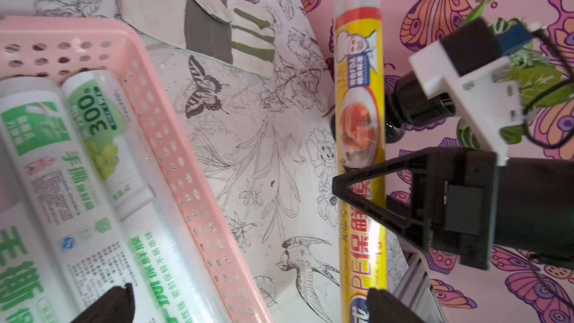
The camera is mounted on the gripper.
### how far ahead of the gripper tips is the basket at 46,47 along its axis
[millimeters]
132

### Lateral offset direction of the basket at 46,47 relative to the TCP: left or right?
left

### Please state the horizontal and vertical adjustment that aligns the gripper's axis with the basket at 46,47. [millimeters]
left by 147, up by 76

